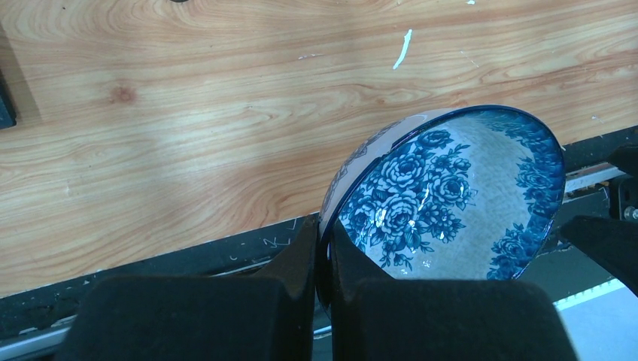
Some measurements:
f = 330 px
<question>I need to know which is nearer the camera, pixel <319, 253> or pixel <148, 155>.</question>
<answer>Pixel <319, 253>, by the look of it.</answer>
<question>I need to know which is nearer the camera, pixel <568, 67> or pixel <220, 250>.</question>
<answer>Pixel <220, 250>, by the look of it.</answer>
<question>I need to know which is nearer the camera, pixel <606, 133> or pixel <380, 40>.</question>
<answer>Pixel <380, 40>, by the look of it.</answer>
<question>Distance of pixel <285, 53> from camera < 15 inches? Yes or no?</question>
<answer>Yes.</answer>
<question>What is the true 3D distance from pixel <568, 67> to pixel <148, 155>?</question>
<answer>About 14 inches apart.</answer>
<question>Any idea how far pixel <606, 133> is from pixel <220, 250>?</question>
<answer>Around 15 inches.</answer>
